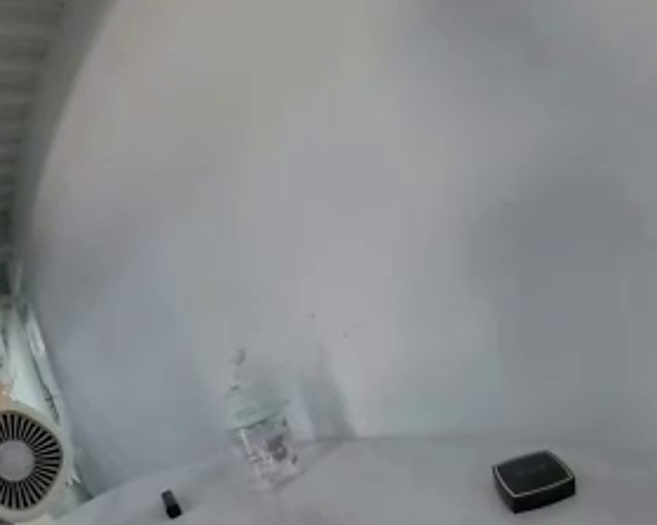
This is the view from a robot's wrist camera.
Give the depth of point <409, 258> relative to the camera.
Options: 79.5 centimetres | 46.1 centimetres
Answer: 46.1 centimetres
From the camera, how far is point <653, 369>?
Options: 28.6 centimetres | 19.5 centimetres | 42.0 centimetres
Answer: 28.6 centimetres
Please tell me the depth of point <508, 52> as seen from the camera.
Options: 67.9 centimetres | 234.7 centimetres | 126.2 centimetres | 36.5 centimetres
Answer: 36.5 centimetres
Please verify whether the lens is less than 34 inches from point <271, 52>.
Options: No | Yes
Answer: Yes
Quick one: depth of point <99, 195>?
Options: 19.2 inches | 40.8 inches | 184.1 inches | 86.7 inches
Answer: 40.8 inches
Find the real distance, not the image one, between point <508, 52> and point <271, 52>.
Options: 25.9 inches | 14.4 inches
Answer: 14.4 inches
